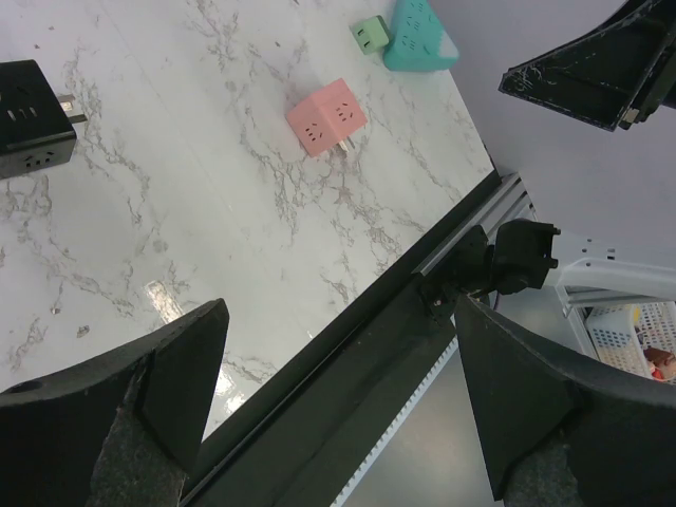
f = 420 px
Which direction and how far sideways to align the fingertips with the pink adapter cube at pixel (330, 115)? left by 0.013 m
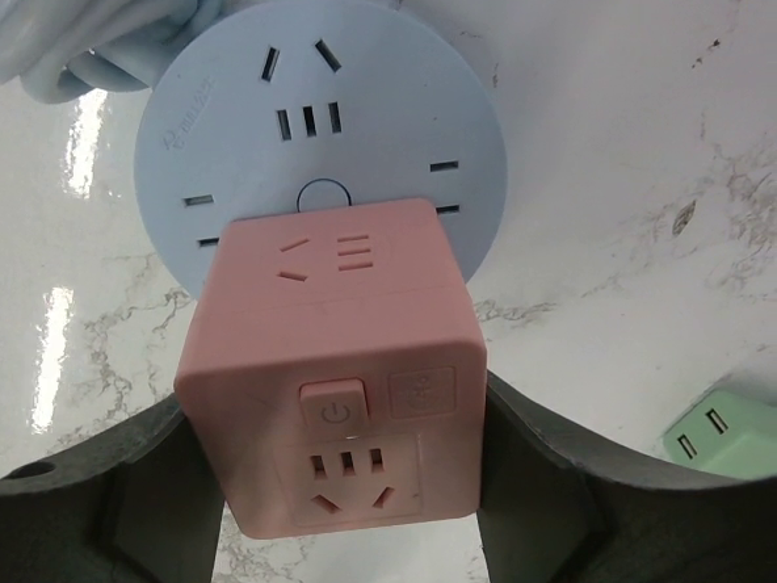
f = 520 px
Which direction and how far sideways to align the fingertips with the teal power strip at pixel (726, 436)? right by 0.161 m
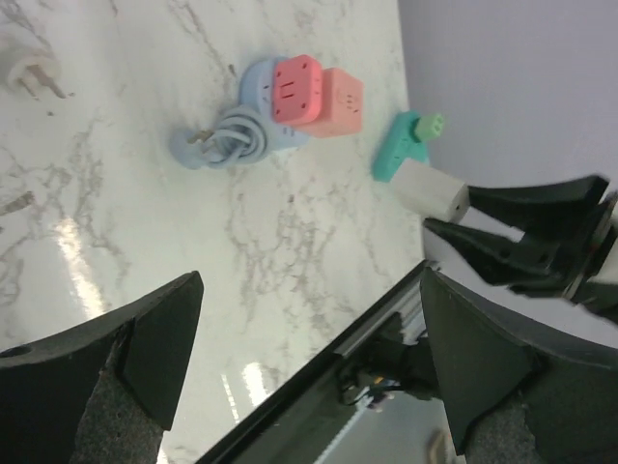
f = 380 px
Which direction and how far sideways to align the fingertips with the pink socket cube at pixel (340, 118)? right by 0.030 m
